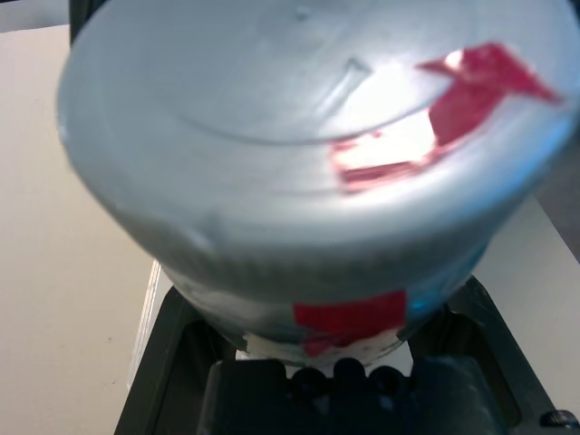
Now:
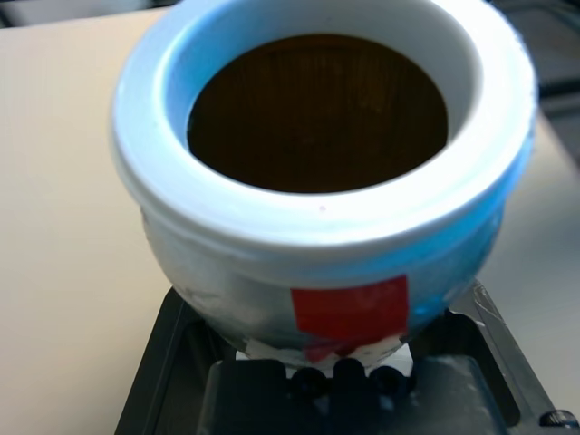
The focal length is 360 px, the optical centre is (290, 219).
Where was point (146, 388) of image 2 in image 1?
on the gripper
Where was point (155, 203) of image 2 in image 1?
moved
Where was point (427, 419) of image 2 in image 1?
on the gripper
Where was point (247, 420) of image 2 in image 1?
on the gripper
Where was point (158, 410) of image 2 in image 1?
on the gripper
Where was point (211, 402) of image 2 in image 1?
on the gripper
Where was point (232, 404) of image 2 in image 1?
on the gripper
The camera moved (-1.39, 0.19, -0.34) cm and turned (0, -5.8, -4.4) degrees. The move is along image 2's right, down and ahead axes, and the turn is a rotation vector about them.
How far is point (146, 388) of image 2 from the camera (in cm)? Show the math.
Same point in image 1: it moves with the camera, so can't triangulate
Estimated depth ≈ 7.0 cm
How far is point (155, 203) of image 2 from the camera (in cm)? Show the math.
Same point in image 1: it moved, so can't triangulate
Estimated depth ≈ 5.1 cm
